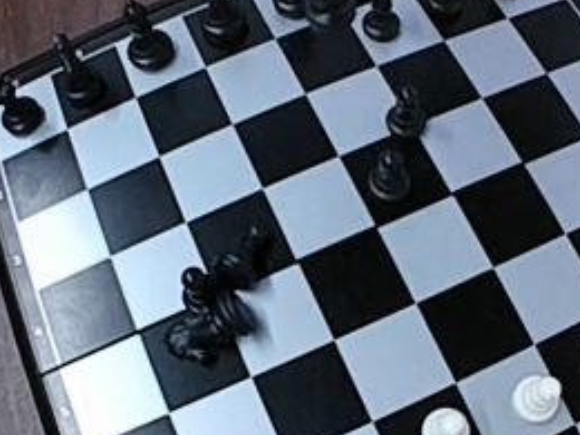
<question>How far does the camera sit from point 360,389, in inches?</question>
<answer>It's about 9.9 in away.</answer>
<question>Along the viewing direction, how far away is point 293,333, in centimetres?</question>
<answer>It's roughly 26.3 cm from the lens.</answer>
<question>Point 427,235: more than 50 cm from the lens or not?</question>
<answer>no</answer>
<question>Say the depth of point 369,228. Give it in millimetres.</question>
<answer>About 276 mm from the camera.</answer>
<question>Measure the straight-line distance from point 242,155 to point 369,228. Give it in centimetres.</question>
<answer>About 5.8 cm apart.</answer>
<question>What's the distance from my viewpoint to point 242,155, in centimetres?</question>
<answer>29.3 cm, roughly.</answer>
